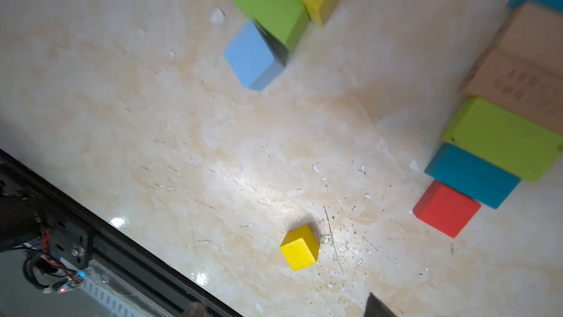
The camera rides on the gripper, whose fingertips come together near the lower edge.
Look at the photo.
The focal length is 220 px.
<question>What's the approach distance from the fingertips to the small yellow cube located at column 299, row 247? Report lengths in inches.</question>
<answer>Around 3.5 in to go.</answer>
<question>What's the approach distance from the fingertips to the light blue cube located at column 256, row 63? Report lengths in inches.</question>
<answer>Around 4.7 in to go.</answer>
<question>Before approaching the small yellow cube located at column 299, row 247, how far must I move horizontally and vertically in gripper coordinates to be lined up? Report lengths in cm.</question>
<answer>Go 1.2 cm to the right and 4.2 cm down.</answer>
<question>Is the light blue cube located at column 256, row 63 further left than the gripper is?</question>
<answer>yes</answer>
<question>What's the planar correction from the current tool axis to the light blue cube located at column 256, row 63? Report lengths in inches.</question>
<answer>In gripper coordinates, pointing the fingers straight at the light blue cube located at column 256, row 63 calls for a shift of 0.9 in to the left and 3.6 in up.</answer>
